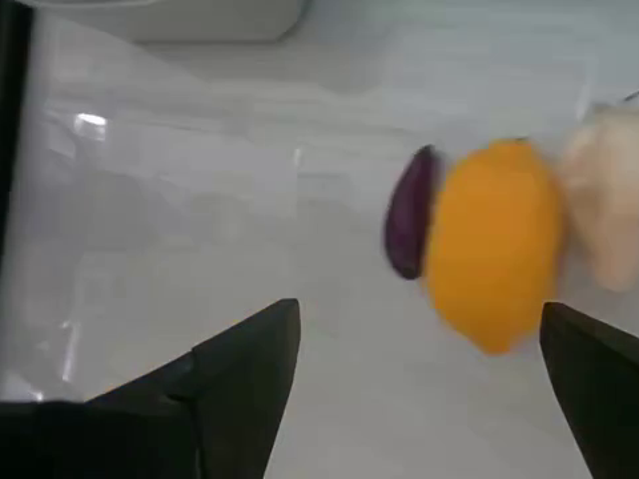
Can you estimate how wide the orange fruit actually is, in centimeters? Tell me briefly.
For the orange fruit, the width is 5 cm.
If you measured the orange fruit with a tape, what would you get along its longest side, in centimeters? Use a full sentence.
Judging from the image, the orange fruit is about 8 cm long.
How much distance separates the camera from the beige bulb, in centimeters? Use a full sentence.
The beige bulb lies at roughly 14 cm from the camera.
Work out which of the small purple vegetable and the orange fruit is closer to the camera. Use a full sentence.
Checking the small purple vegetable against the orange fruit, the one with less depth is the orange fruit.
